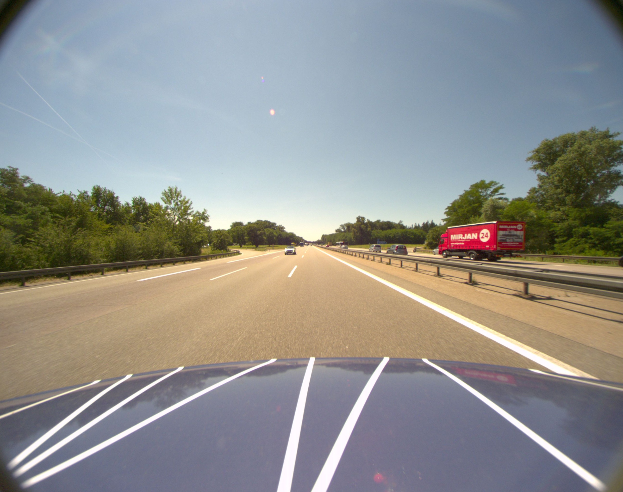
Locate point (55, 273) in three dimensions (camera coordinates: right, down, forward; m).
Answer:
(-13.51, 1.33, 11.47)

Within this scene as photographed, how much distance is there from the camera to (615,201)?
176 feet

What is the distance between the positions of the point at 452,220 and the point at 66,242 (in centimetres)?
7558

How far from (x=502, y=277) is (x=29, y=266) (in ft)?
69.2

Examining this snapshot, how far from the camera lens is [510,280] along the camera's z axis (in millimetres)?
5851

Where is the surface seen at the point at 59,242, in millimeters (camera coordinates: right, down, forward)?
(-15694, -335, 13550)

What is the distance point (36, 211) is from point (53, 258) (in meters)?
18.7

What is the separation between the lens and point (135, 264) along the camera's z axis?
16949 mm

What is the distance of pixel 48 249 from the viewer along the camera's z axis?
14324 mm

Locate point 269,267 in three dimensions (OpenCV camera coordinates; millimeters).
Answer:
(-3345, 1483, 16750)

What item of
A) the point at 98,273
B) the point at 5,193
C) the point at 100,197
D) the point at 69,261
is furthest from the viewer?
the point at 100,197

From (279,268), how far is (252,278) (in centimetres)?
434

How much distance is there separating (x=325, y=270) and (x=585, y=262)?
2793 centimetres

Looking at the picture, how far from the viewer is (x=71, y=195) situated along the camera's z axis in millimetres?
30517

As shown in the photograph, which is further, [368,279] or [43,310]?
[368,279]

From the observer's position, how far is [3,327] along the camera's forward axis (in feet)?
16.7

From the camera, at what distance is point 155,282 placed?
11.2 metres

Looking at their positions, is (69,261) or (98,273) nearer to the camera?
(69,261)

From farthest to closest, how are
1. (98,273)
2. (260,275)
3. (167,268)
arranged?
1. (167,268)
2. (98,273)
3. (260,275)

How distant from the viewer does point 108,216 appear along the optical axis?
135 ft

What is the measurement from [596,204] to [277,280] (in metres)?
80.9

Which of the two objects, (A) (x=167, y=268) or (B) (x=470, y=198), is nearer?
(A) (x=167, y=268)

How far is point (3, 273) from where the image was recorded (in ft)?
35.5
